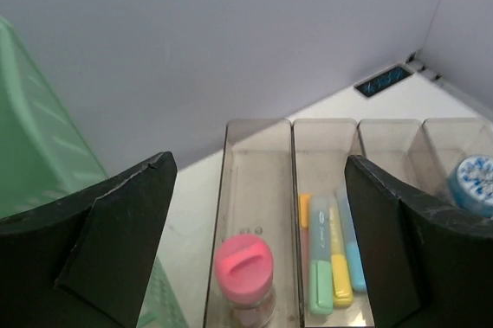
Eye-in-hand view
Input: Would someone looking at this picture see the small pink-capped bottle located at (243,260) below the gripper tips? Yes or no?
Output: Yes.
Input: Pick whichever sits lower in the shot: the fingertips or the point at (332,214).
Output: The point at (332,214).
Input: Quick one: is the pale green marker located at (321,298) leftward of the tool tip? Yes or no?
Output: No.
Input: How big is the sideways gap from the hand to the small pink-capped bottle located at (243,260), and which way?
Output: Left: 13 millimeters.
